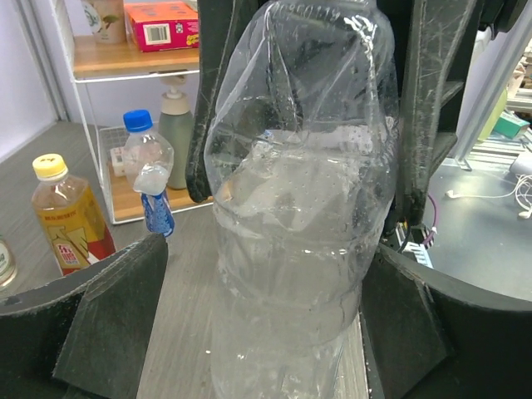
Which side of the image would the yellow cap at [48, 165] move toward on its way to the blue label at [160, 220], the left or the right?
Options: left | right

right

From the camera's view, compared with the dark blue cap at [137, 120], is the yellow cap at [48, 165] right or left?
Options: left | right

left

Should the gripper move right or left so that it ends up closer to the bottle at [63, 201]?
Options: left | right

left

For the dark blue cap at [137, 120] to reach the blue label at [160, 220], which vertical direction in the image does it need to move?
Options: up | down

down

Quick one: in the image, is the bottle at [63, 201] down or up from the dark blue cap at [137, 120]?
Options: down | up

down

